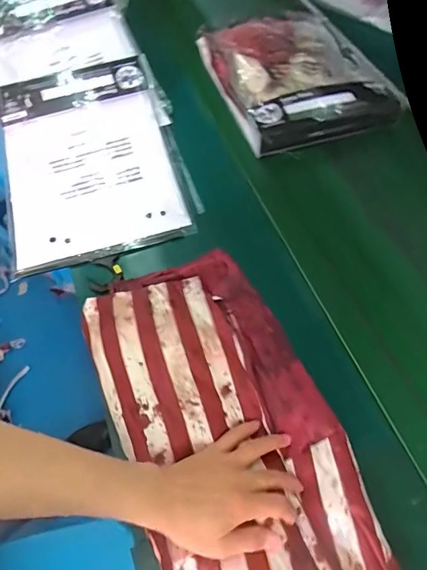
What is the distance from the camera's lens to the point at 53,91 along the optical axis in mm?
794

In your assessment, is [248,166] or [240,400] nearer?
[240,400]

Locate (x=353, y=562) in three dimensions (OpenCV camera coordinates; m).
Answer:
(0.145, 0.286, 0.424)

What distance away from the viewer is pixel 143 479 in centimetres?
40.2

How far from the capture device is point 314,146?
0.778 metres

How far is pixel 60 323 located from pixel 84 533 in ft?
2.833

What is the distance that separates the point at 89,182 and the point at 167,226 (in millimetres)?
185

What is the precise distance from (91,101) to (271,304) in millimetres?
528

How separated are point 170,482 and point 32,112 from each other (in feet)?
2.365

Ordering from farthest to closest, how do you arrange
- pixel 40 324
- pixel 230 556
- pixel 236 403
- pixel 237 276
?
pixel 40 324 > pixel 237 276 > pixel 236 403 > pixel 230 556

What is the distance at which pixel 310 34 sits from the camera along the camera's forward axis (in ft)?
2.870

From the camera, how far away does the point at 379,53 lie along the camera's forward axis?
98.3cm

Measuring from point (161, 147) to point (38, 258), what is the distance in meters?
0.306

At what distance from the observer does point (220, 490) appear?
41.9 centimetres

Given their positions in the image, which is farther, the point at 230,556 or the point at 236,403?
the point at 236,403

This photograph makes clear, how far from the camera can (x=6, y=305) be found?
4.908ft

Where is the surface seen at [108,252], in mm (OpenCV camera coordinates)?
(-172, -52, 673)

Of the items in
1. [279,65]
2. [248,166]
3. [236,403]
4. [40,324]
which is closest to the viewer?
[236,403]

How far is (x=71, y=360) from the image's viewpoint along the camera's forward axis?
140.8cm

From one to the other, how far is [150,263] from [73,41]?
558 millimetres

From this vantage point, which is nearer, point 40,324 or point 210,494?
point 210,494

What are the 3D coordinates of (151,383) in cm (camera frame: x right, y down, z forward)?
(-7.4, 11.9, 49.6)

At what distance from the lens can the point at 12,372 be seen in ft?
4.470
